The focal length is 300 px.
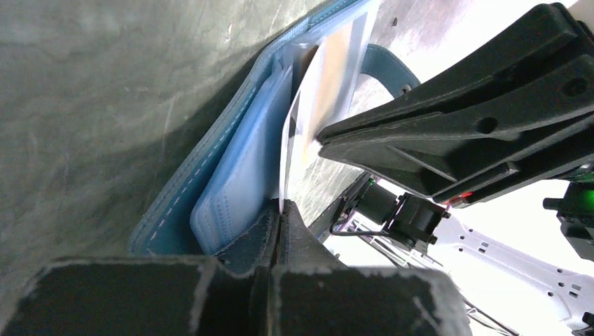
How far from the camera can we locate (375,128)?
16.0 centimetres

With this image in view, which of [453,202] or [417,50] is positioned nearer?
[453,202]

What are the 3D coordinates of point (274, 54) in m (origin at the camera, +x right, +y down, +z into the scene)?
(-0.007, -0.040, 0.105)

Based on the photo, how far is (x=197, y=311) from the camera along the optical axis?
32mm

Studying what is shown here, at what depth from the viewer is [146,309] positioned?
0.030 m

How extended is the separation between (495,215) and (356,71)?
2.359 ft

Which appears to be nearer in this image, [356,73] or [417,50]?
[356,73]

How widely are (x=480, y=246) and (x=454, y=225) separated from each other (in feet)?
0.146

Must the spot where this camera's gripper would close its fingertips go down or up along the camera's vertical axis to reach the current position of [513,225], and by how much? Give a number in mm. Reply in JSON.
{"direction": "down", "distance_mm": 112}

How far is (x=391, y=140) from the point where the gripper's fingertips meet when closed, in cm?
6.6

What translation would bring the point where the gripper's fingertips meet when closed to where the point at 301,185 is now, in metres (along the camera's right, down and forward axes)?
(0.010, -0.006, 0.083)

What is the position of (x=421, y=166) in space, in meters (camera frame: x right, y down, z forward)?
(0.076, -0.002, 0.184)

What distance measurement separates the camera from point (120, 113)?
0.071 metres

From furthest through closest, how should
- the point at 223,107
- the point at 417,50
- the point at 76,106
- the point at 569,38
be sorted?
the point at 417,50 → the point at 569,38 → the point at 223,107 → the point at 76,106

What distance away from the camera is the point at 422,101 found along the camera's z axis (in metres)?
0.154

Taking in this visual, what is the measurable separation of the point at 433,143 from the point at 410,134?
0.068 ft

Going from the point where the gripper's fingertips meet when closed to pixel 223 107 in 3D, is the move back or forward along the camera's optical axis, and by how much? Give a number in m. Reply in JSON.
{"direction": "back", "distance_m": 0.047}

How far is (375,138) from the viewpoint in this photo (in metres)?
0.157

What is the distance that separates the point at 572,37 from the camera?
12.8cm

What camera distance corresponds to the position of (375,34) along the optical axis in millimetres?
195

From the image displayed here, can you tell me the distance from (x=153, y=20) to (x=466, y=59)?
149mm

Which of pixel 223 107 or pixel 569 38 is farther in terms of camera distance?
pixel 569 38

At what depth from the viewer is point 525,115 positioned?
0.419 ft

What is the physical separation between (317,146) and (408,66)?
22.7 centimetres

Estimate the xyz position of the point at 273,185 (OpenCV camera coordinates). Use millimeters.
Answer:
(-10, 6, 128)

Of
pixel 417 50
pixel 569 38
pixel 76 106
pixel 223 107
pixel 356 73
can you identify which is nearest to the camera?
pixel 76 106

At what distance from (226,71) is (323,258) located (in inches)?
2.49
